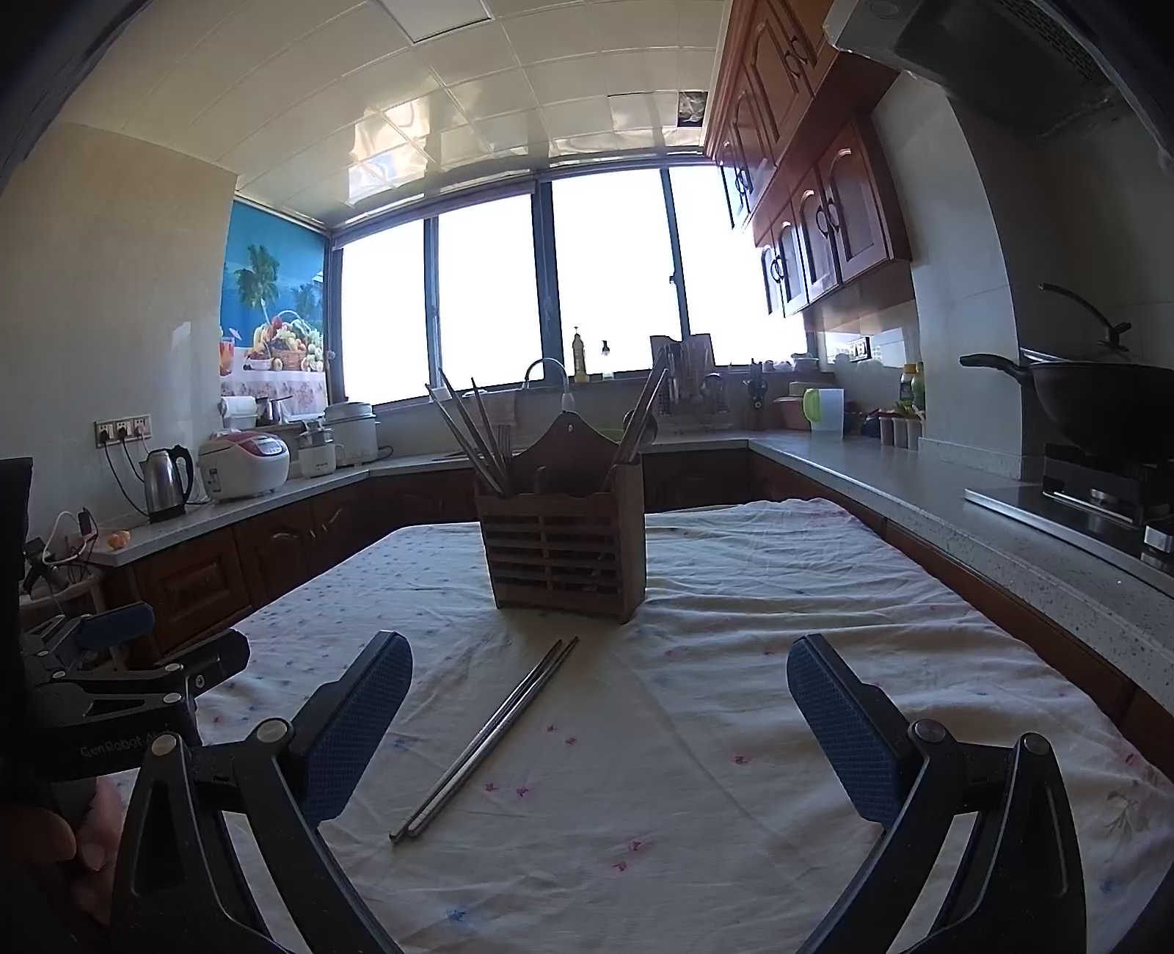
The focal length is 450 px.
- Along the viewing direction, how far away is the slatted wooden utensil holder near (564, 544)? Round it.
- approximately 40 cm
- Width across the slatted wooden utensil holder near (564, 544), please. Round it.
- approximately 16 cm
